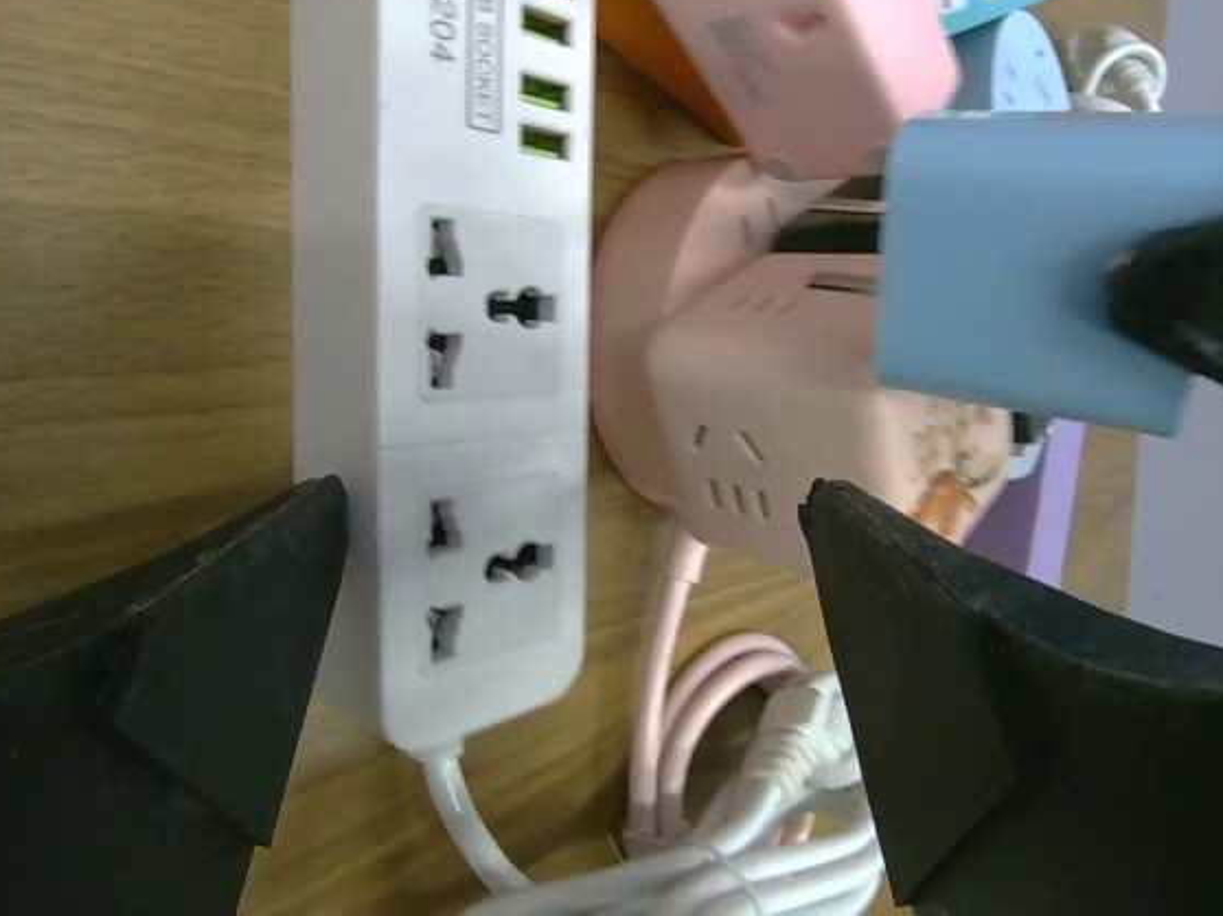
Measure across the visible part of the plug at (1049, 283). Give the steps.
True size ≈ 3.9 cm
Opposite edges: (1028, 412), (1078, 116)
Size in the image = √((1078 − 1028)² + (412 − 116)²) = 300 px
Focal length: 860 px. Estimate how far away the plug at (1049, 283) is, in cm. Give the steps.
Distance = focal length × true size ÷ size in the image = 860 × 3.9 ÷ 300 = 11.2 cm
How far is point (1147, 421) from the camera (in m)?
0.111
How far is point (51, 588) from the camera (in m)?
0.135
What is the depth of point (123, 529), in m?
0.142
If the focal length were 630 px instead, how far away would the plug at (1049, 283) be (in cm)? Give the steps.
Distance = focal length × true size ÷ size in the image = 630 × 3.9 ÷ 300 = 8.2 cm
